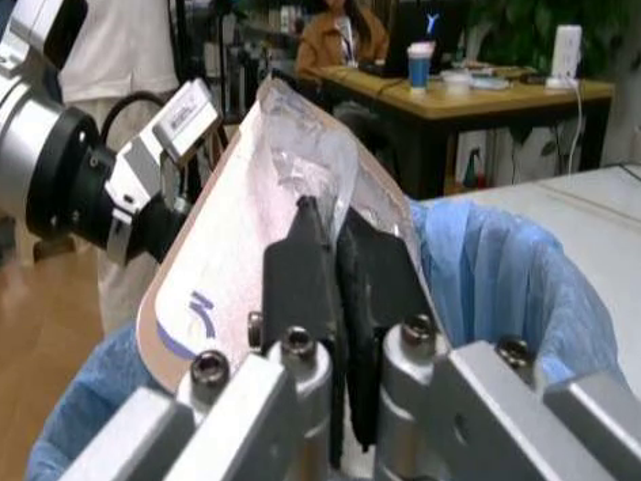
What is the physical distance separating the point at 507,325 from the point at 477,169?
310.1 centimetres

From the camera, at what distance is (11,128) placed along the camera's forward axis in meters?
0.239

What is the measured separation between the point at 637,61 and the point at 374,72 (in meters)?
1.659

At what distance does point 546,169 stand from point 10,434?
2.823 metres

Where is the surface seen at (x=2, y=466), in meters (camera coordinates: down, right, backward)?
(0.535, -1.001, -1.304)

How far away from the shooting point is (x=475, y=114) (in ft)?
4.809

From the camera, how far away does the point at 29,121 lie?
0.788ft

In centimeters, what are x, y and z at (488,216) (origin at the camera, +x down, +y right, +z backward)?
(-1.0, 8.8, -24.1)

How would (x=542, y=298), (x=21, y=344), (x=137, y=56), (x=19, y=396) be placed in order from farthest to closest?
(x=21, y=344) > (x=19, y=396) > (x=137, y=56) > (x=542, y=298)

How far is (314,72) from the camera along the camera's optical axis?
2.346m

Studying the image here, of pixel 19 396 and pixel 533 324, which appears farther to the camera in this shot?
pixel 19 396

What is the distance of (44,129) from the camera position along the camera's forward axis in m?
0.241

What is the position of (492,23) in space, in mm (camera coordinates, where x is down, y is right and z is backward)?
(-992, 1041, -2763)

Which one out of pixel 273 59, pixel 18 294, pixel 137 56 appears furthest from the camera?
pixel 273 59

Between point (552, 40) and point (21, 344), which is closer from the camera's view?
point (21, 344)

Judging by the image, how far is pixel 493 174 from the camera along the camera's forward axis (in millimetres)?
3006

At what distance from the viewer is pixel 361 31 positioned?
2.542m

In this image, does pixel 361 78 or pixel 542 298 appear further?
pixel 361 78

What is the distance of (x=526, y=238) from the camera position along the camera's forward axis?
0.212m

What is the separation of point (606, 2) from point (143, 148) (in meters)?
2.829

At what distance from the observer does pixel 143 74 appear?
3.404ft

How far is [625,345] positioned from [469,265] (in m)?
0.288

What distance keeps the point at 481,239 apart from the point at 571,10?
263.8 cm
